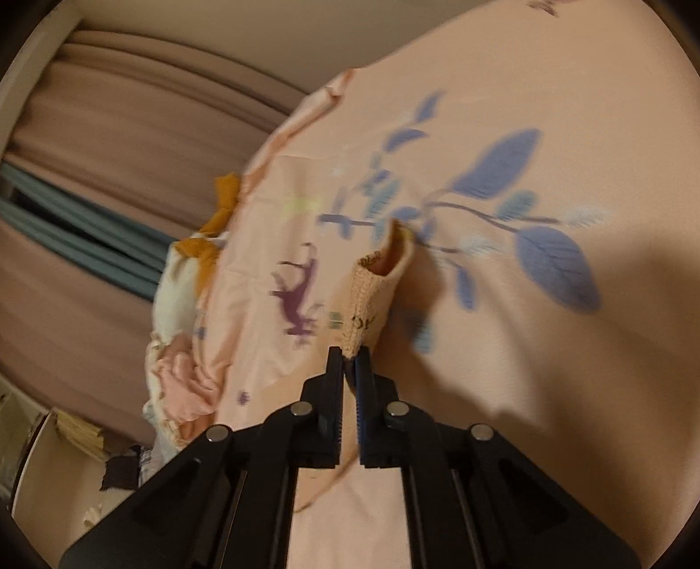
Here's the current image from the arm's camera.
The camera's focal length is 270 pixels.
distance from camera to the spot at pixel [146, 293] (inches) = 42.0
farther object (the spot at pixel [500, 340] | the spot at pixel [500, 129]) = spot at pixel [500, 129]
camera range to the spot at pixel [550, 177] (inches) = 4.2
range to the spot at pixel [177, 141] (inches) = 37.4
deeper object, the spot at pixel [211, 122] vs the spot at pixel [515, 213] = spot at pixel [211, 122]
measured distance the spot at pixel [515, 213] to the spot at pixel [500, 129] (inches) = 2.6
